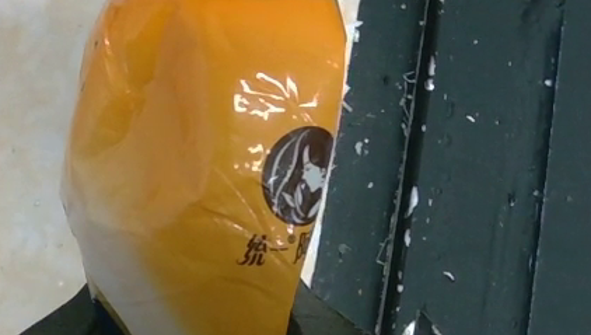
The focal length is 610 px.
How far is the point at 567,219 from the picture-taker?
311mm

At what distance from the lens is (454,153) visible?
309 mm

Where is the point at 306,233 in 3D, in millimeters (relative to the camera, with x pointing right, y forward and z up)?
(1, 84, -9)

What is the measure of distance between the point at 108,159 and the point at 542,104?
0.281 meters

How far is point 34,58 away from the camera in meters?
0.278

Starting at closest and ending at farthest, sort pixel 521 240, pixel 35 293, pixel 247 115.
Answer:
pixel 247 115 → pixel 35 293 → pixel 521 240

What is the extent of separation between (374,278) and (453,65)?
112mm

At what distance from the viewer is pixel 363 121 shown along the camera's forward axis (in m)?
0.313

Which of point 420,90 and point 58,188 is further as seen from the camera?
point 420,90

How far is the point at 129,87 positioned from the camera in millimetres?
82

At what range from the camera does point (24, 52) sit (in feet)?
0.912

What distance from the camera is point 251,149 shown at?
0.077 metres

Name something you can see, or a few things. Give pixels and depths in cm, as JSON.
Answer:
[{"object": "orange bottle", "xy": [209, 156], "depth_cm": 7.6}]

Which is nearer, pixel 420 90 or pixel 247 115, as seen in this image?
pixel 247 115

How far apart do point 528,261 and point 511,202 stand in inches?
1.13

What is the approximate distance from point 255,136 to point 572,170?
275mm

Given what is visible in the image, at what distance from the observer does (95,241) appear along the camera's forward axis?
83mm

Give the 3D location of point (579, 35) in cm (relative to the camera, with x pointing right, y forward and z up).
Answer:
(13.9, 32.9, 6.5)
